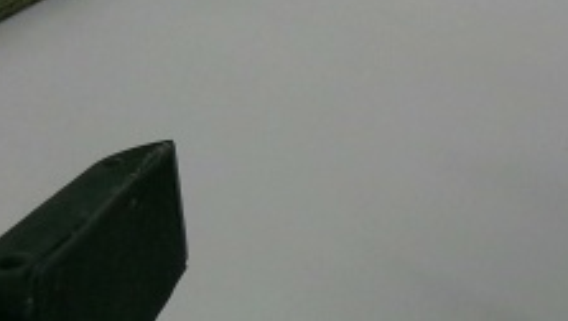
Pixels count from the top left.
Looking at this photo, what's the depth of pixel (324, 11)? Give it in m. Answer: 0.371 m.
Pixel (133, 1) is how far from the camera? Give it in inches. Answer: 17.5 in.
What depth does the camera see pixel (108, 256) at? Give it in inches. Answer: 2.9 in.
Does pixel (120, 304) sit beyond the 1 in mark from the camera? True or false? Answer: True.
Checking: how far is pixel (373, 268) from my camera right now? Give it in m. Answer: 0.225 m.
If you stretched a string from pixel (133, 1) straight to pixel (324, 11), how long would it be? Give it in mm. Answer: 161 mm.
